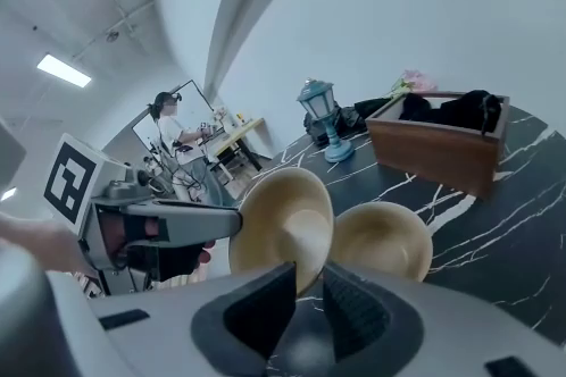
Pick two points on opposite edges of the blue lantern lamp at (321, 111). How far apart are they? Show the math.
Actual size: about 18.8 cm
Edge pixels: (311, 79), (338, 162)
Size in pixels = sqrt((338 - 311)^2 + (162 - 79)^2) = 87 px
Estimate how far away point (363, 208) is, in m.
0.199
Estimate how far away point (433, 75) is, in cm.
40.5
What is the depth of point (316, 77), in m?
0.777
